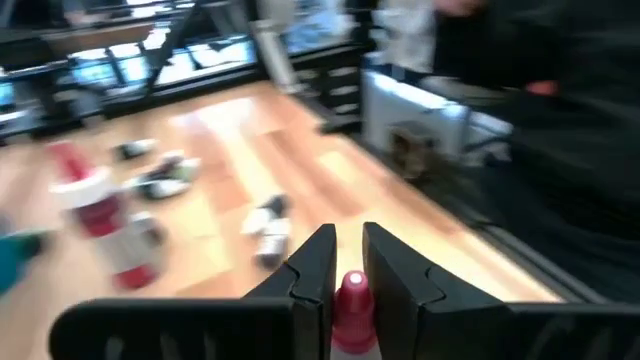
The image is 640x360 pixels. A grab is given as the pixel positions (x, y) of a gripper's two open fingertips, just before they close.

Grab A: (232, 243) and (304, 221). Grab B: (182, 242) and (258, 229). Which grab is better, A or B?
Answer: A

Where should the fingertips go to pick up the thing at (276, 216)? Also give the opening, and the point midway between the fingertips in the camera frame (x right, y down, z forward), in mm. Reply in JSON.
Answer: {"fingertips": [[237, 239], [300, 231]], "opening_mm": 55, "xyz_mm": [-46, 45, 280]}

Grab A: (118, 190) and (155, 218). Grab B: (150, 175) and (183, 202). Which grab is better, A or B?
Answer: B

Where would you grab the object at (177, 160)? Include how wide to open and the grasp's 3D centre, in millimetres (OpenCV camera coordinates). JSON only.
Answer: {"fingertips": [[124, 190], [193, 187]], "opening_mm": 81, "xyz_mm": [-181, 6, 356]}

